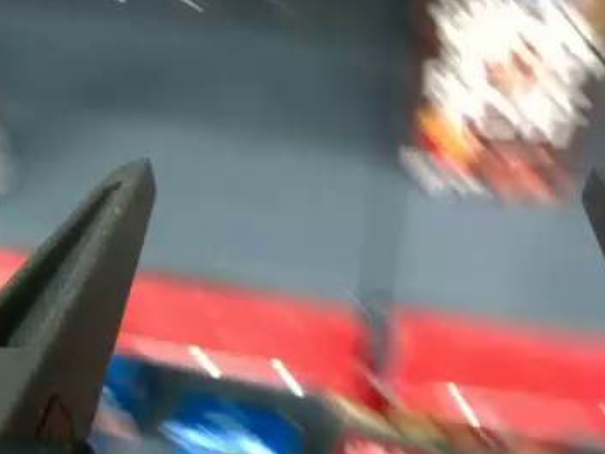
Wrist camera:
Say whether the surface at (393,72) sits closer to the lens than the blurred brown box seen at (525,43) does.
No.

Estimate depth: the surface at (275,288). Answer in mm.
Approx. 294 mm.

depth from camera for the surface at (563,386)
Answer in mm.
Approx. 282 mm.

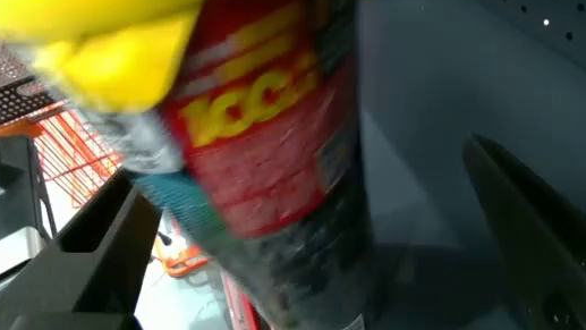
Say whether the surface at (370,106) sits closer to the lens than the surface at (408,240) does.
No.

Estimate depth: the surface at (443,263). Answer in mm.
Approx. 229 mm.

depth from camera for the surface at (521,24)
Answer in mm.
Approx. 328 mm.

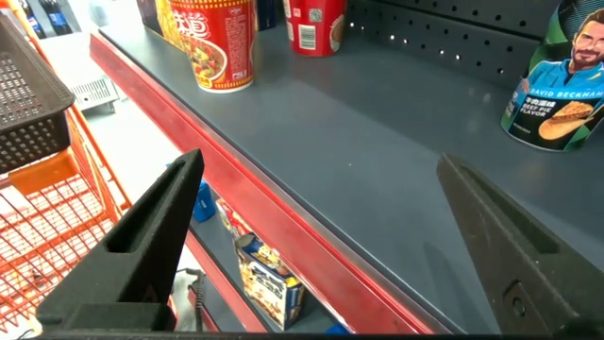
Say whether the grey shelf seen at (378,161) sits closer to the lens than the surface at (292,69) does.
Yes.

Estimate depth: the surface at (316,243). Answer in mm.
Approx. 231 mm.

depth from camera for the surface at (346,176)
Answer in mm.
Approx. 265 mm.

